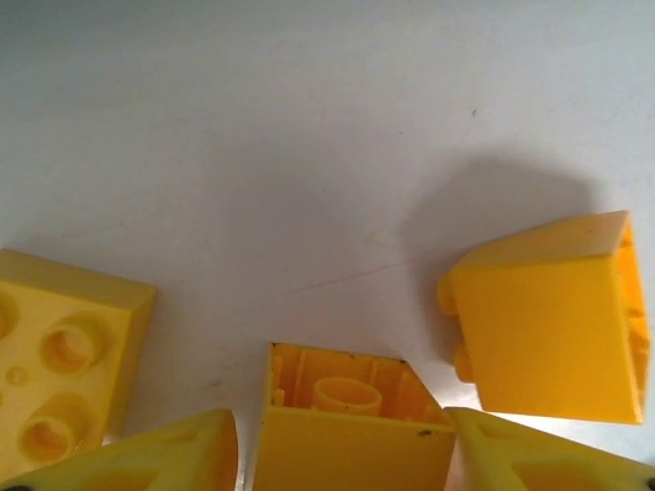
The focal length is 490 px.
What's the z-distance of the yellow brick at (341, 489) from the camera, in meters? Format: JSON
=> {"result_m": 0.078}
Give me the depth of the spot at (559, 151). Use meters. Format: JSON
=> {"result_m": 0.106}
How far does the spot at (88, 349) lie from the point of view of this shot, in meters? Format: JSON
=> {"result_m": 0.080}
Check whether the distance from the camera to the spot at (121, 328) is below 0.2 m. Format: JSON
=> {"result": true}
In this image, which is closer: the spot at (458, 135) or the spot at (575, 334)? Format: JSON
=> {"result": "spot at (575, 334)"}
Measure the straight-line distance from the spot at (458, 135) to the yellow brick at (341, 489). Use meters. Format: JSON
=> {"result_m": 0.073}
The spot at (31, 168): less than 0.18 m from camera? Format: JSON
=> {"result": true}
